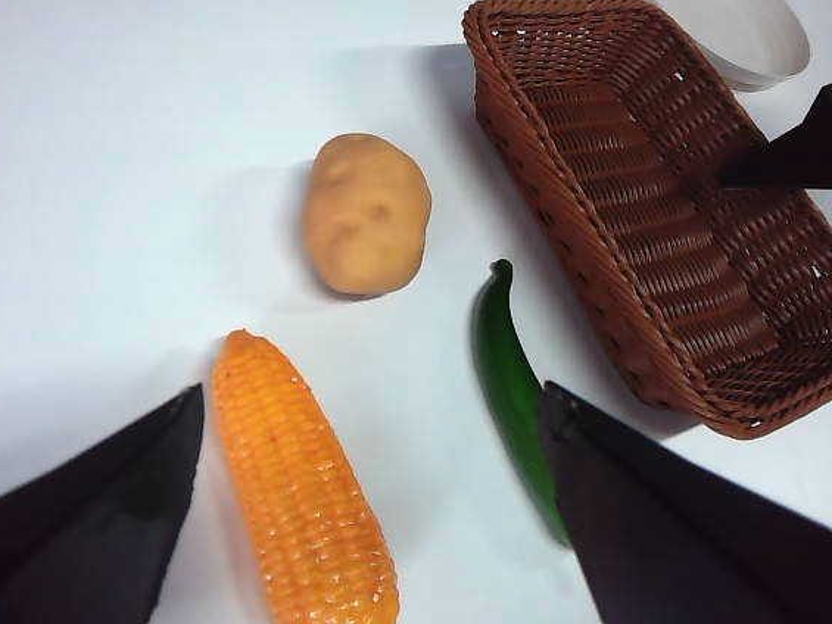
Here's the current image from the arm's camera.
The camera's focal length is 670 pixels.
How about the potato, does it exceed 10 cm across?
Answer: no
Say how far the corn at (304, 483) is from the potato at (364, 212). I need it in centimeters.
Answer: 12.5 cm
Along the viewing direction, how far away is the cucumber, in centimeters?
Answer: 33.0 cm
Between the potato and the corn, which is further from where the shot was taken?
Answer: the potato
